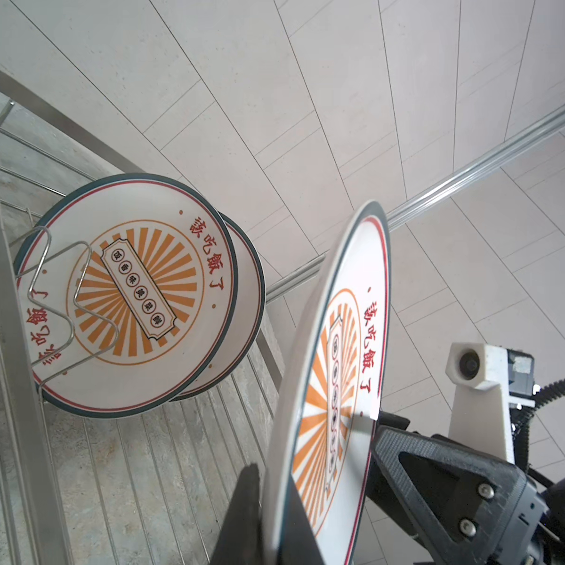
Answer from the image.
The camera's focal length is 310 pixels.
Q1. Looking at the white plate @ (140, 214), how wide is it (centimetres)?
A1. Approximately 15.6 cm

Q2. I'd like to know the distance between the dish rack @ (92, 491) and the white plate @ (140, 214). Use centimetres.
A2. Approximately 21.1 cm

